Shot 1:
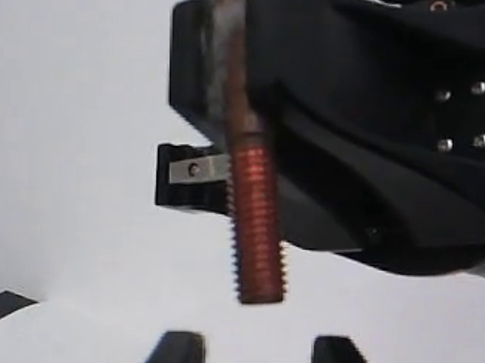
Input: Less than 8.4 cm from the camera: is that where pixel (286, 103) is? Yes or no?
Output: no
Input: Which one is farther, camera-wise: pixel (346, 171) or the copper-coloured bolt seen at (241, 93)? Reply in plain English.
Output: Pixel (346, 171) is further away.
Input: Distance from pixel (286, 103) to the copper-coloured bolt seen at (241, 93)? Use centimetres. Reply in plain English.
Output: Somewhere around 0.8 cm.
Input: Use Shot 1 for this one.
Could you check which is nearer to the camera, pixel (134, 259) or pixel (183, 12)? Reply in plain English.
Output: Closer: pixel (183, 12)
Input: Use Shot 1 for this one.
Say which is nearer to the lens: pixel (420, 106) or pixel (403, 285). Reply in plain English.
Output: Pretty sure it's pixel (420, 106).
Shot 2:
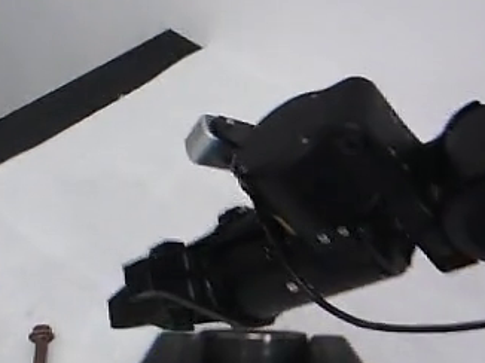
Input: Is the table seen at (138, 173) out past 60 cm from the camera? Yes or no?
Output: yes
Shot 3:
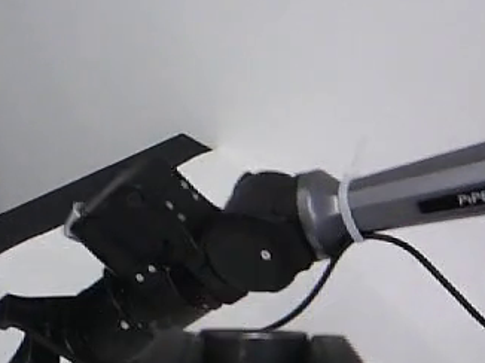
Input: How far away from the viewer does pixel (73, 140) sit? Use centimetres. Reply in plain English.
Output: Looks like 122.0 cm.
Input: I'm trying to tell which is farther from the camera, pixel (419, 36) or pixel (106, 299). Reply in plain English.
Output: I think pixel (419, 36).
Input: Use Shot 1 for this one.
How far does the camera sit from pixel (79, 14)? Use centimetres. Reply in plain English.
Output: I'd say 78.0 cm.
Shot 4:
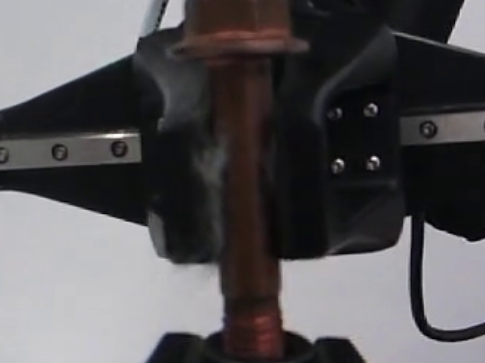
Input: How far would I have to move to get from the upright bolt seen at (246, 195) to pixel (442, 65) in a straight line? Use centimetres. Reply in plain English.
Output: The distance is about 10.3 cm.
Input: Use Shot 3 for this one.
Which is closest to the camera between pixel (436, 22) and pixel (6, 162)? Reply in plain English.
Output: I'd say pixel (436, 22).
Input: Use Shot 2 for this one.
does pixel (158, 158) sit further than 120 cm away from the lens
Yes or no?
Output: no
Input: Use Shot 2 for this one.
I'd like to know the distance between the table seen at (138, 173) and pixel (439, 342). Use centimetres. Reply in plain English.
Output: It's about 36.4 cm.
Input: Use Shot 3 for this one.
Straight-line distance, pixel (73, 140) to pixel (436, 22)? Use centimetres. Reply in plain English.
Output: Somewhere around 67.3 cm.
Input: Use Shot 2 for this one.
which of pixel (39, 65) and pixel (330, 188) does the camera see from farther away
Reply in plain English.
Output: I'd go with pixel (39, 65).
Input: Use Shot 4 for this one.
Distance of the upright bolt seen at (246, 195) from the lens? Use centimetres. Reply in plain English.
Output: I'd estimate 11.0 cm.
